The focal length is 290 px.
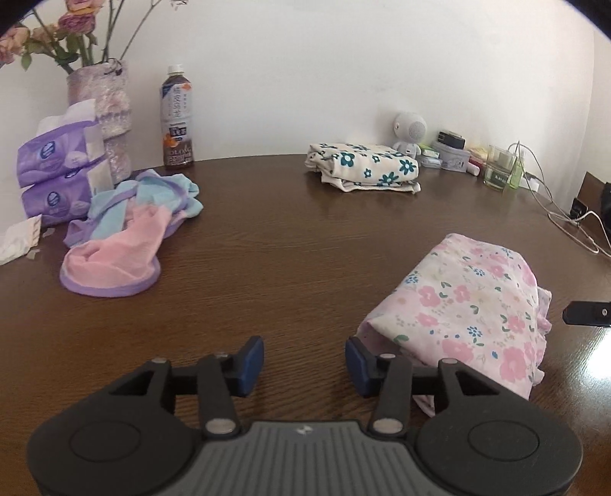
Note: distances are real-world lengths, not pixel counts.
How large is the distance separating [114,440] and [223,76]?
1.990 feet

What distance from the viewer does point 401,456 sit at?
0.159ft

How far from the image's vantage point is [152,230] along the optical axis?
260 millimetres

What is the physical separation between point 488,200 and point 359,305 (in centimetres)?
48.4

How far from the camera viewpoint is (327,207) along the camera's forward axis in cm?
37.2

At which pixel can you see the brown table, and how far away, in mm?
(298, 244), 295 mm

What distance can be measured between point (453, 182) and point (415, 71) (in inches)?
12.07

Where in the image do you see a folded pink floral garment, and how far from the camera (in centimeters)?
[466,305], 16.6 centimeters

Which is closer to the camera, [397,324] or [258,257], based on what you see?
[397,324]

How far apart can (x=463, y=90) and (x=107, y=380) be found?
94.3 cm

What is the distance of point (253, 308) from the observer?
0.719 ft

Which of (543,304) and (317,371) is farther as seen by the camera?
(543,304)

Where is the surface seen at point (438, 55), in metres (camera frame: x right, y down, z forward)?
(0.344, -0.575, 0.506)

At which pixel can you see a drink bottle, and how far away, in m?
[176, 122], 0.426 m

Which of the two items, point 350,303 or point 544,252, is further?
point 544,252

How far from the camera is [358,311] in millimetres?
224

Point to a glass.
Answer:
[498, 172]

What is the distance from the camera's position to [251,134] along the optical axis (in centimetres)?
54.8

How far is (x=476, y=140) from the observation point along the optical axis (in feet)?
2.290

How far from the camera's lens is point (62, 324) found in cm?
17.8

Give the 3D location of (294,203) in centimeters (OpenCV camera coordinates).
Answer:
(-1.4, -10.0, 37.7)
